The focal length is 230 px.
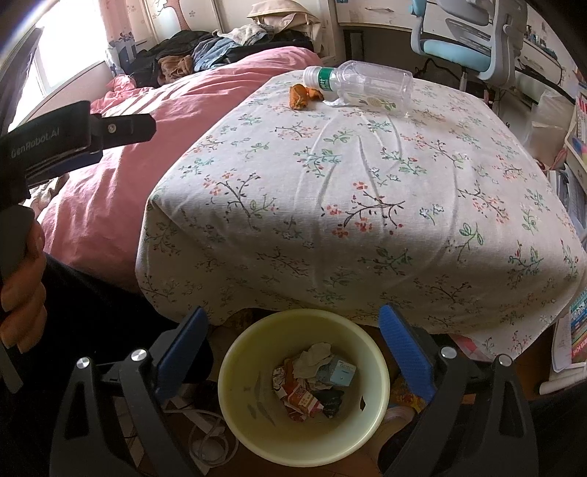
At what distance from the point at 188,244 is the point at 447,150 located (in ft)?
1.06

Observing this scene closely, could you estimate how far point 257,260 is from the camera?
230 millimetres

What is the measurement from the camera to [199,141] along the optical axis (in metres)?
0.26

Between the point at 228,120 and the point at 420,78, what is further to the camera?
the point at 420,78

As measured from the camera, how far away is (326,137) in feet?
0.72

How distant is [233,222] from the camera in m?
0.19

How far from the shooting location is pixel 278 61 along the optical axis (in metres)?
0.49

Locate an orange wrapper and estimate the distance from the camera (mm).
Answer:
[300, 96], 293 mm

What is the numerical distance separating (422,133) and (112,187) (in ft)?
1.41

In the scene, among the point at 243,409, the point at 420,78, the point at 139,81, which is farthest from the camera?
the point at 420,78

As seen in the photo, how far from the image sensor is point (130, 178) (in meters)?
0.27

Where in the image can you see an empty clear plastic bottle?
(361, 83)

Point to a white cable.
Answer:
[209,437]

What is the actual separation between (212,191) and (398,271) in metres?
0.17

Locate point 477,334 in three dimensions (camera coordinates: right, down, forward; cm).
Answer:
(27.3, 13.0, 23.1)

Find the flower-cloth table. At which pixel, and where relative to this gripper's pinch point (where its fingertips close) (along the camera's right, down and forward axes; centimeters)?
[367,191], offset (5.4, -7.8, 3.0)

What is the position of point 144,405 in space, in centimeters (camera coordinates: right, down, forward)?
(-4.2, 4.5, 4.1)

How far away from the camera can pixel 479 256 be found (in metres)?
0.12

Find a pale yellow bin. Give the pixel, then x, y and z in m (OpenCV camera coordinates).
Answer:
[253,404], at (-0.066, 0.262, 0.305)

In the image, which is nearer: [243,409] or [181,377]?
[181,377]

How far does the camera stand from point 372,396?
251 mm

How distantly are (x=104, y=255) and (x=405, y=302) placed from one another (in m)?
0.39
